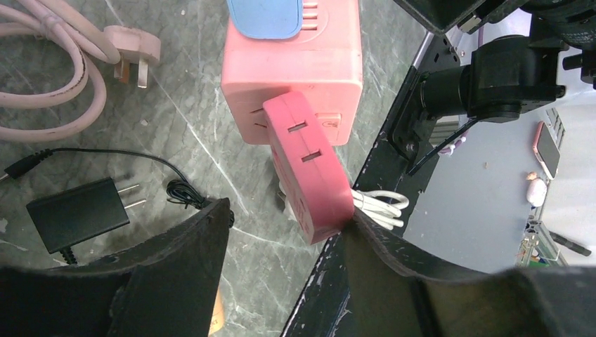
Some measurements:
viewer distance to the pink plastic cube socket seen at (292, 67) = 12 centimeters
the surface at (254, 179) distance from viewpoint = 29 centimeters
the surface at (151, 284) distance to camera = 7 centimeters
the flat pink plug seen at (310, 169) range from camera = 11 centimeters
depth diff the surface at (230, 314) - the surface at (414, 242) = -15 centimeters
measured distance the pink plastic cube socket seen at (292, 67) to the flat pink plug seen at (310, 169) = 4 centimeters
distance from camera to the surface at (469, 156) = 51 centimeters
